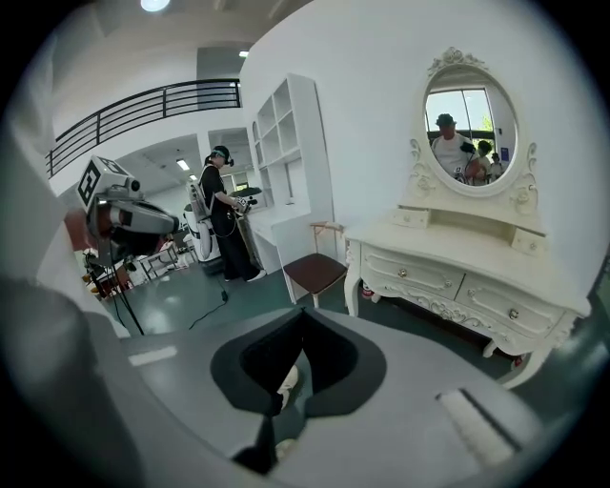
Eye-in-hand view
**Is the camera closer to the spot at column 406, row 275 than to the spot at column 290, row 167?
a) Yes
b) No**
a)

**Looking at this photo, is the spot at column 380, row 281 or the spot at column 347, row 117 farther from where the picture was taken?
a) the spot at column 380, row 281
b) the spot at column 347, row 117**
b)

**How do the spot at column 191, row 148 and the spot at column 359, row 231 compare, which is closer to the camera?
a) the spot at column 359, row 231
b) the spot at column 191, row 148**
a)

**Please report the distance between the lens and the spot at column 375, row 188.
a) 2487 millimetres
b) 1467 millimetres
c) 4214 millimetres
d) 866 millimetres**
d)

